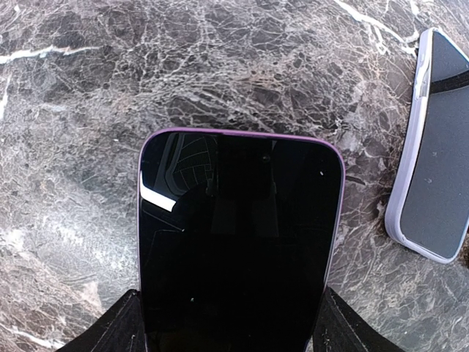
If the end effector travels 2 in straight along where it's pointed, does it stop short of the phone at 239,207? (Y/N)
N
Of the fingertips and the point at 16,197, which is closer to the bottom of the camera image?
the fingertips
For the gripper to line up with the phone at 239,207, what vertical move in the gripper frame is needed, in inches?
up by 1.3 in
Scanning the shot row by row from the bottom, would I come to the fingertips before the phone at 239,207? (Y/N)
Y
